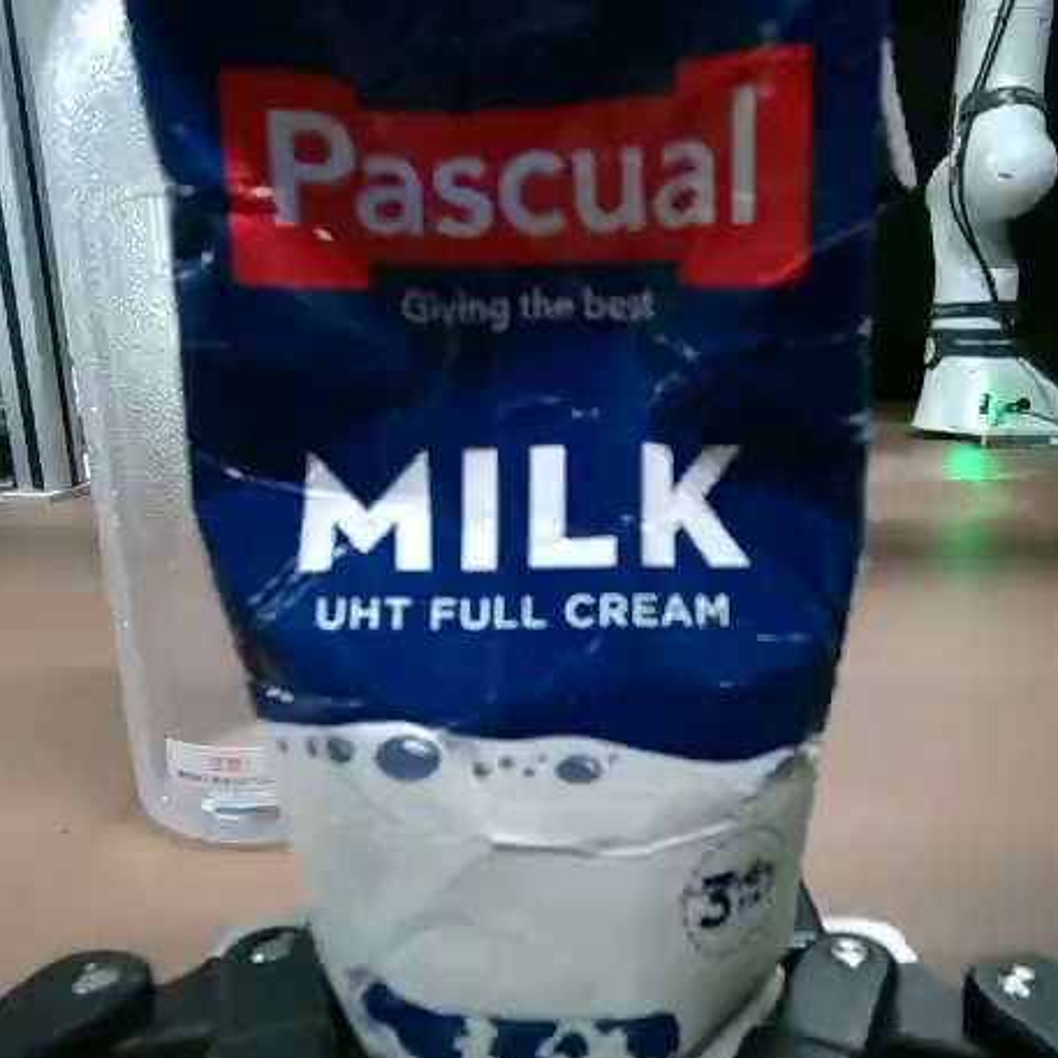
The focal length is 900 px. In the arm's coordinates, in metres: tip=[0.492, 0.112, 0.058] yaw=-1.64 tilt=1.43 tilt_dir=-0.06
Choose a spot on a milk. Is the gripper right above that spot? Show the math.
Milk: pixel (524, 533)
Going straight down, the gripper lands: below the picture
Gap right in the picture ~ 0.001 m
Gap up in the picture ~ -0.064 m, after correcting for the viewing angle (in raw pixels, the point is above the landing spot)
Picture right, in the arm's axes = (cos(yaw), sin(yaw)) = (cos(-1.64), sin(-1.64)) = (-0.069, -0.998)
Picture up, in the arm's axes = (-sin(yaw), cos(yaw)) = (0.998, -0.069)
Move = gap right * picture right + gap up * picture up = 0.001 * (-0.069, -0.998) + (-0.064) * (0.998, -0.069) = (-0.064, 0.003) m
Target = tip + move = (0.492, 0.112) + (-0.064, 0.003) = (0.428, 0.115) m
Distance to move = sqrt((-0.064)**2 + 0.003**2) = 0.064 m
Lined up (within 0.02 m)? 0.064 >= 0.02, so no
